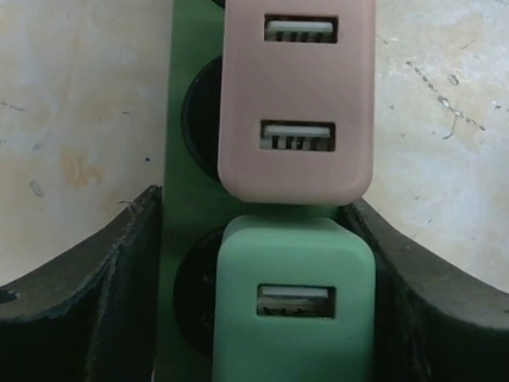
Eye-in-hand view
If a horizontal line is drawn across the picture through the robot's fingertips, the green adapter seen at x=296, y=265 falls below it.
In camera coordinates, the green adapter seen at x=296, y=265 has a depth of 81 millimetres.
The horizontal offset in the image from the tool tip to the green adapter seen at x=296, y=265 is 7 millimetres to the right.
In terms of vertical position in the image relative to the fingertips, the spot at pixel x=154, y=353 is further down.
